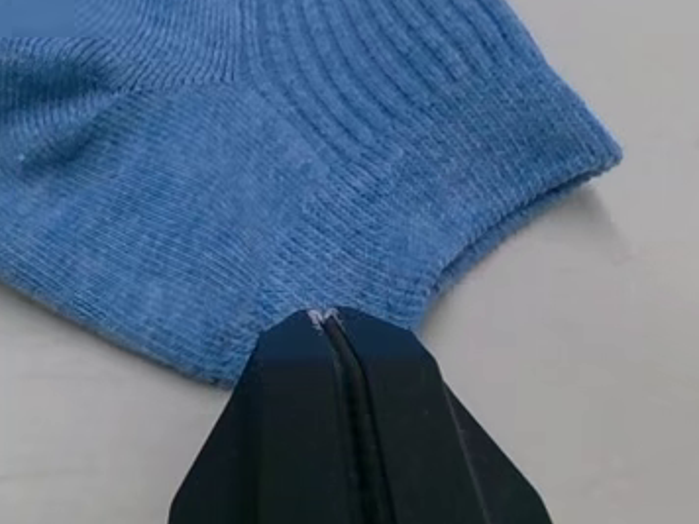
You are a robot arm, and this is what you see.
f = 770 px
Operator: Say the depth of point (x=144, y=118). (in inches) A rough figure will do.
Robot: About 5 in.
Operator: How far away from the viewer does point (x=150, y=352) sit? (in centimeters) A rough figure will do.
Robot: It's roughly 10 cm from the lens.
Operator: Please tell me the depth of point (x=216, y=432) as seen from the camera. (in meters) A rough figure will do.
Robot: Roughly 0.07 m from the viewpoint.
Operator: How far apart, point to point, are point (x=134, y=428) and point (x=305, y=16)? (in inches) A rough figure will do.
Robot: ~3 in
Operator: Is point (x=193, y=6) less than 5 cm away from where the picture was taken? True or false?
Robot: false
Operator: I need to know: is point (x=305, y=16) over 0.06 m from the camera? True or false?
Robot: true
